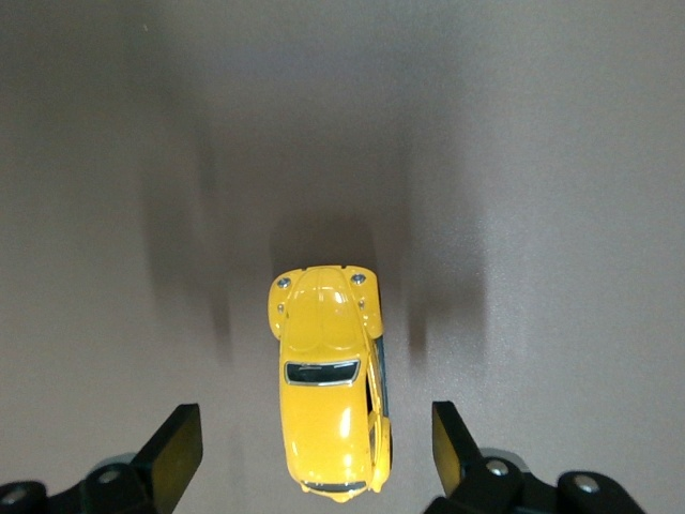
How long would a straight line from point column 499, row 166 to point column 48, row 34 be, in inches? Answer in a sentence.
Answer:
The direct distance between point column 499, row 166 and point column 48, row 34 works out to 8 in.
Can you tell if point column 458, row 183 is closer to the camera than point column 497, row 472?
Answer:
no
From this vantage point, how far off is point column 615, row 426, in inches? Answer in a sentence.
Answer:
The camera is separated from point column 615, row 426 by 7 in.
